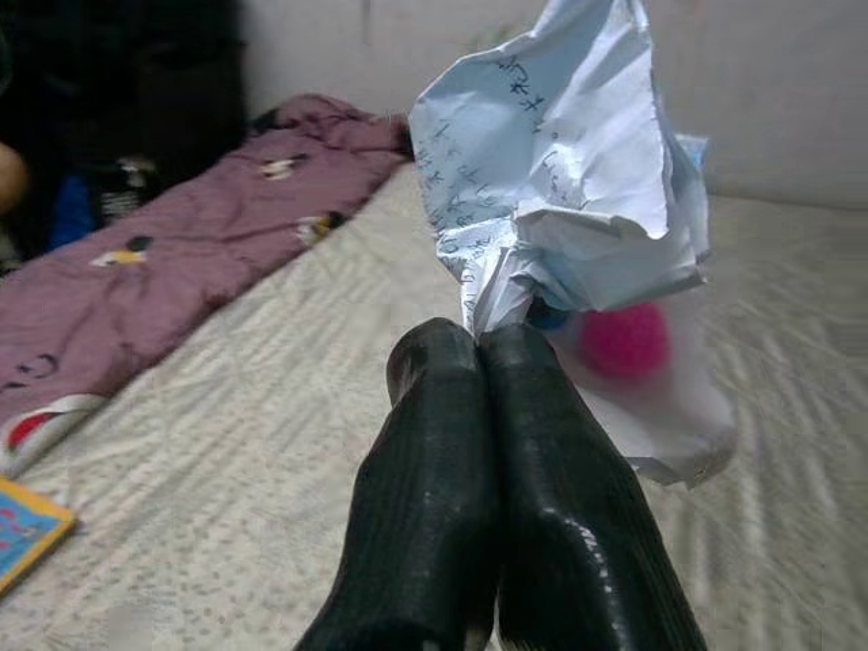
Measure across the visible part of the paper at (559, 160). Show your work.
Physical size: about 5.9 cm
Edge pixels: (424, 196), (671, 131)
Size in the image = sqrt((671 - 424)^2 + (196 - 131)^2) = 255 px
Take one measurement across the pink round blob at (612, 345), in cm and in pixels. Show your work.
Physical size: about 1.9 cm
Edge pixels: (581, 350), (668, 337)
Size in the image = sqrt((668 - 581)^2 + (350 - 337)^2) = 88 px
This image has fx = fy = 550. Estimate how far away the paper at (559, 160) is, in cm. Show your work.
Distance from the camera = focal length * physical size / size in the image = 550 * 5.9 / 255 = 12.7 cm
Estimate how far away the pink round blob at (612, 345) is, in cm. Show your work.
Distance from the camera = focal length * physical size / size in the image = 550 * 1.9 / 88 = 11.9 cm
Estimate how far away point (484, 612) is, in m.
0.06
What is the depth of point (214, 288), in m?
0.84
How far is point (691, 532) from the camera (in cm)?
51.8
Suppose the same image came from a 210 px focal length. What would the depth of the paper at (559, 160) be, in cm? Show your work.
Distance from the camera = focal length * physical size / size in the image = 210 * 5.9 / 255 = 4.9 cm
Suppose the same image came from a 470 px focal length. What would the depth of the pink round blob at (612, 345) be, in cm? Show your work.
Distance from the camera = focal length * physical size / size in the image = 470 * 1.9 / 88 = 10.1 cm
